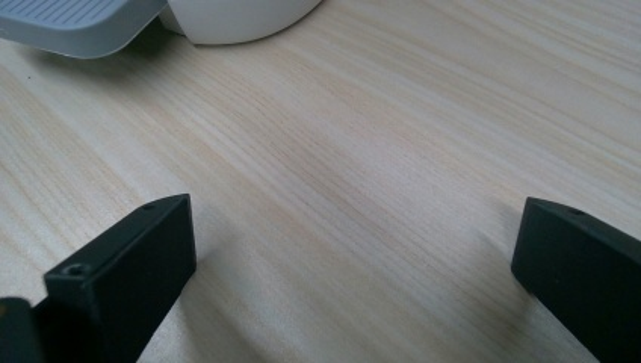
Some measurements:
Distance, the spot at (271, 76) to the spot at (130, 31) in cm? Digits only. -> 5.0
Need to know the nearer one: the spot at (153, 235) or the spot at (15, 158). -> spot at (153, 235)
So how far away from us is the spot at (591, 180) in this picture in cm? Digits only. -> 11.1
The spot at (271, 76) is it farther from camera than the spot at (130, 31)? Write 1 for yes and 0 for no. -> 1
